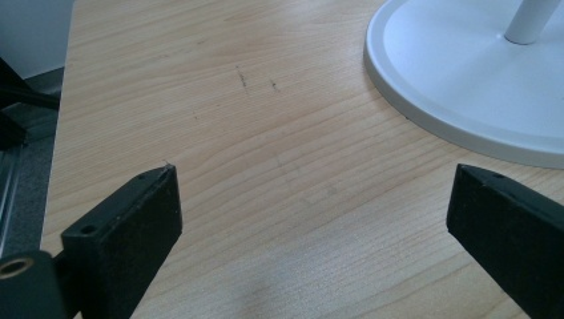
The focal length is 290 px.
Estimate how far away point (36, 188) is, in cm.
99.5
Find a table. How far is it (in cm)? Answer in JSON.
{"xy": [220, 133], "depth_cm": 19.8}
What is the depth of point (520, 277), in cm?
6.9
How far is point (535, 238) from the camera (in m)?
0.065
